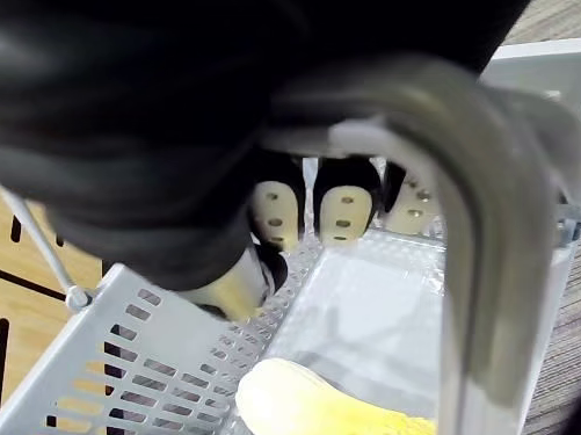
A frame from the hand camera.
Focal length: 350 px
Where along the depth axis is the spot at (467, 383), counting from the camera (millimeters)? In camera coordinates, the spot at (467, 383) has a depth of 70 millimeters.
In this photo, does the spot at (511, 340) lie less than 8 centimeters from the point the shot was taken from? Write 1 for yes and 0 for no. 1
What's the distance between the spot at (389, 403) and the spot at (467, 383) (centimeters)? distance from the spot at (389, 403) to the spot at (467, 383) is roughly 26.3 centimeters
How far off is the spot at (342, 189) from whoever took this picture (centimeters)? The spot at (342, 189) has a depth from the camera of 9.8 centimeters.
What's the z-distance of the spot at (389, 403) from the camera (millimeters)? The depth of the spot at (389, 403) is 294 millimeters.
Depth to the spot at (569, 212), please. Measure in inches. The estimated depth of the spot at (569, 212) from the camera is 5.6 inches.
